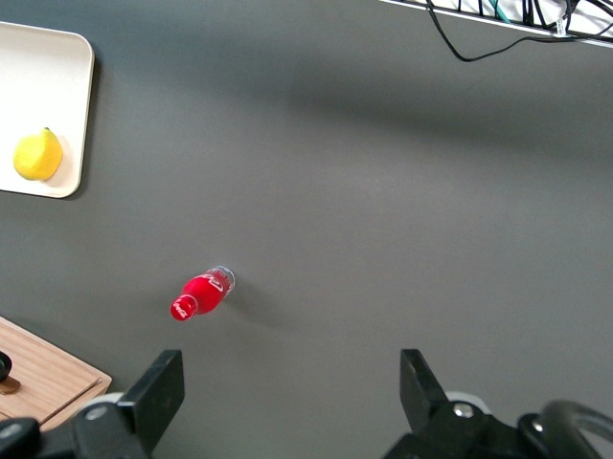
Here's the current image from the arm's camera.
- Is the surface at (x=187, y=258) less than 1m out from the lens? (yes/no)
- yes
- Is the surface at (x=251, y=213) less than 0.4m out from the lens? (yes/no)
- no
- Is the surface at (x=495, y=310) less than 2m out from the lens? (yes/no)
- yes
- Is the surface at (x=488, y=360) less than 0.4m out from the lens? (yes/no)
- no
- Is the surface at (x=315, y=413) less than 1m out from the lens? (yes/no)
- yes
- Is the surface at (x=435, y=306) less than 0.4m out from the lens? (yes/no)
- no
